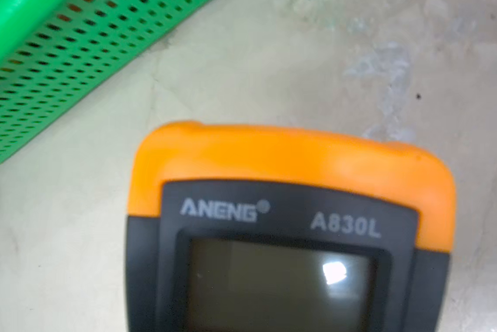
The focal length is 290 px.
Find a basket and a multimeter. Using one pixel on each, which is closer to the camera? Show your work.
Basket: pixel (47, 84), depth ≈ 18.3 cm
Multimeter: pixel (292, 161), depth ≈ 6.3 cm
Depths: 6.3 < 18.3
Closer to the camera: multimeter
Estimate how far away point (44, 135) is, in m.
0.246
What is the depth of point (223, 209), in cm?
6.4
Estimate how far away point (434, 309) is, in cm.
6.7
